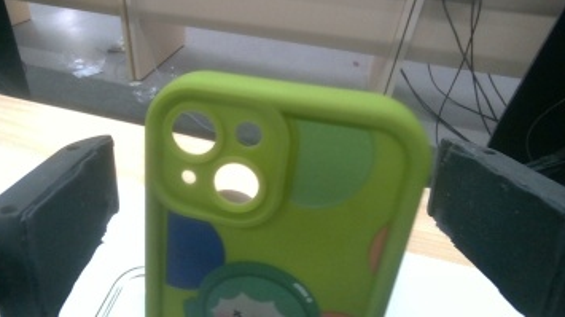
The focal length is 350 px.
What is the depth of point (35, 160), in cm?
29.4
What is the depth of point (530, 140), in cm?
105.4
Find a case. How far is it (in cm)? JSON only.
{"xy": [285, 204], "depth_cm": 9.8}
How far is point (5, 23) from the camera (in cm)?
115.8
